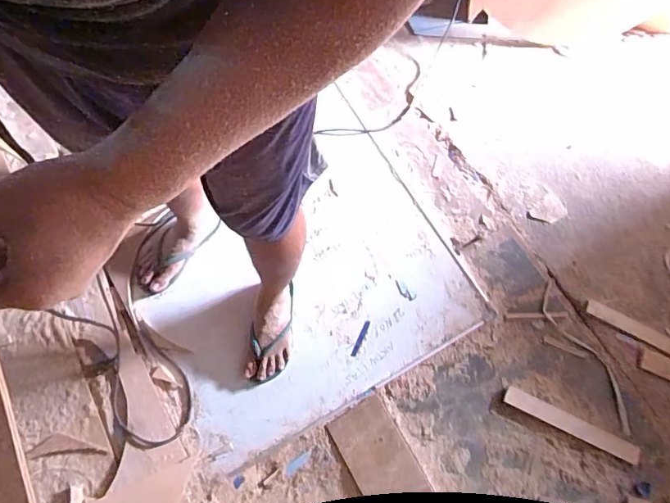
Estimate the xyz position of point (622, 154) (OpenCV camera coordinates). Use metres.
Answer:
(0.869, -0.294, 1.373)

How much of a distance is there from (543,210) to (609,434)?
57.5 centimetres

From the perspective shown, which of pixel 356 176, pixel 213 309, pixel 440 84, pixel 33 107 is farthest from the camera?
pixel 440 84

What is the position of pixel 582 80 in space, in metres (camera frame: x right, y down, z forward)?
(0.843, -0.581, 1.543)

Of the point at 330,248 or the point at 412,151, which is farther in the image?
the point at 412,151

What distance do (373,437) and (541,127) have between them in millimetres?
1083

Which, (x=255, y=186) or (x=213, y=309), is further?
(x=213, y=309)

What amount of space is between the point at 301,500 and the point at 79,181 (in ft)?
2.859

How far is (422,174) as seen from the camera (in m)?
1.294

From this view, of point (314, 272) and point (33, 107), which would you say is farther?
point (314, 272)

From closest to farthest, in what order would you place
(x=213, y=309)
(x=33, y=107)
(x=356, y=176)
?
(x=33, y=107), (x=213, y=309), (x=356, y=176)

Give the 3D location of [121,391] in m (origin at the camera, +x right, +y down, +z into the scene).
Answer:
(-0.459, 0.302, 0.988)

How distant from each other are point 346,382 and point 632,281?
79.6 cm

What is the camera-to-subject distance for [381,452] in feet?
3.224

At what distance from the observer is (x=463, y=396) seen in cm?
104.5

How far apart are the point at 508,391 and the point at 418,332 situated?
0.780 ft

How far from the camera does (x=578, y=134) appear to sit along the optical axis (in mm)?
1434

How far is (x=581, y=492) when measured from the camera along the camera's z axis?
0.952m

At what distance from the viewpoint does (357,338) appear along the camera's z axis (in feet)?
3.573

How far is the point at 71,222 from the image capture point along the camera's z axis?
0.277m

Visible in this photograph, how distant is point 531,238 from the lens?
1.227 metres

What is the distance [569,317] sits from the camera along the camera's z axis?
1125 mm

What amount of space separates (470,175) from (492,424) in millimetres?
670
